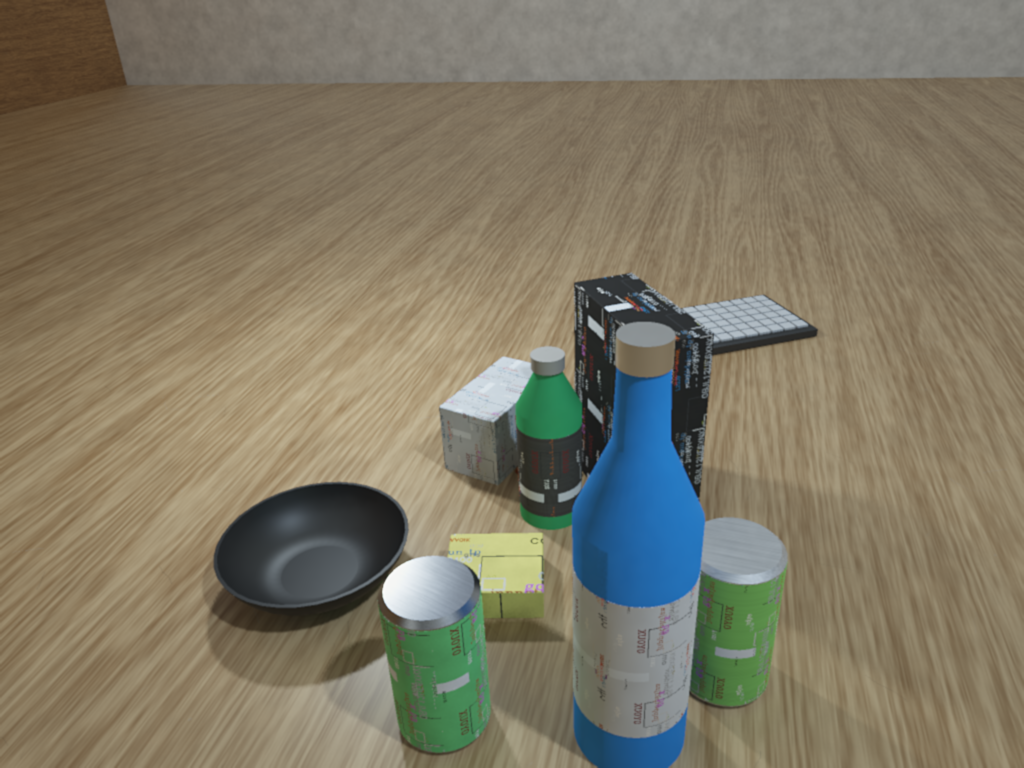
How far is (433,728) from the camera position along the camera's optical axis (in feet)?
1.70

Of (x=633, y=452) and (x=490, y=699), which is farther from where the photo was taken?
(x=490, y=699)

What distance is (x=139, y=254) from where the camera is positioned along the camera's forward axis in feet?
4.93

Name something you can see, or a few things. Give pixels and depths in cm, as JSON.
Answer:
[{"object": "bowl", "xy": [311, 548], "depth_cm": 72.1}, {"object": "can", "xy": [736, 611], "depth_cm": 51.0}]

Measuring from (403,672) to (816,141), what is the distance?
2.00 metres

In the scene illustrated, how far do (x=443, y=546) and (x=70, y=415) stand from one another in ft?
1.80

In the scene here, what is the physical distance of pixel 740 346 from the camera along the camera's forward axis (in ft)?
3.40

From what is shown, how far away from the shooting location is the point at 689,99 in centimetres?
274.2

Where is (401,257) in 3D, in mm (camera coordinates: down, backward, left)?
(-228, -1424, 200)

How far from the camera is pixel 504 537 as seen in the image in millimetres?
686

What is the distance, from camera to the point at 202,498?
803 millimetres

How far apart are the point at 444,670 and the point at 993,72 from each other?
3262mm

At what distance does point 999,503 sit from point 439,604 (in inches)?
22.24

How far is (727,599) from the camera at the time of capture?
0.51 m

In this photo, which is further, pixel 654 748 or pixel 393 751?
pixel 393 751

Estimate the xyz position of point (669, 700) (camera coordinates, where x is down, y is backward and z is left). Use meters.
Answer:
(0.194, -0.484, -0.097)

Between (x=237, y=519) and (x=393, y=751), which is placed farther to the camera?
(x=237, y=519)

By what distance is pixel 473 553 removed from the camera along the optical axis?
66.9 cm
